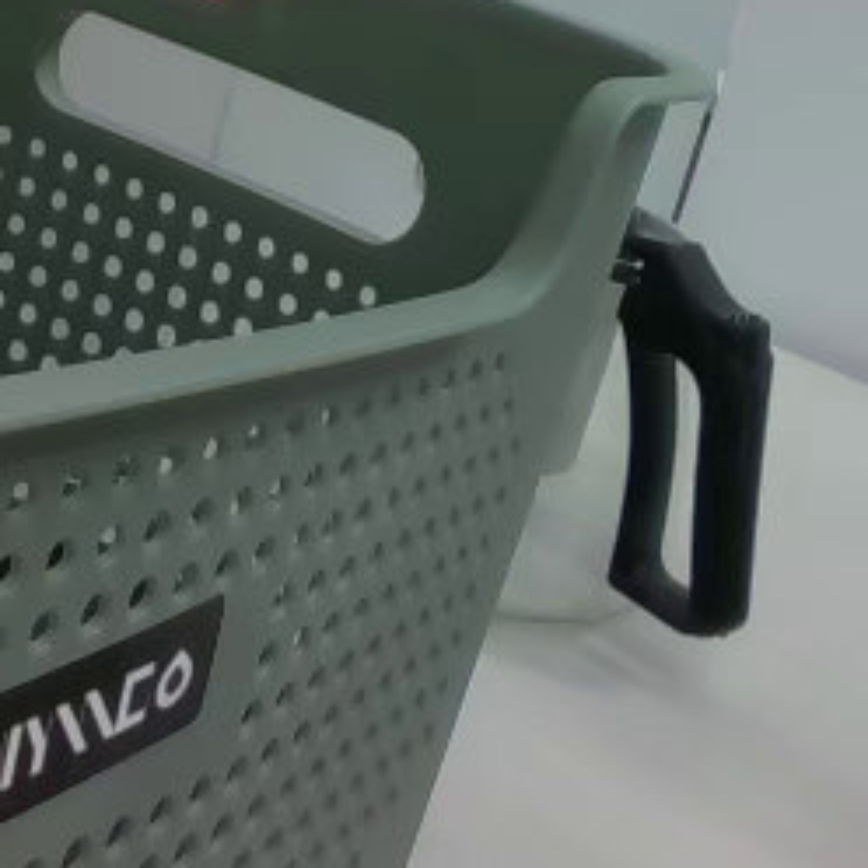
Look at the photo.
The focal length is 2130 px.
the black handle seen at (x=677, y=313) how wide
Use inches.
1.6 inches.
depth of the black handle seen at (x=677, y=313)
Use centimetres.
59.6 centimetres.
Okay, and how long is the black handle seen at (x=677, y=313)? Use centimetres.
10.9 centimetres.
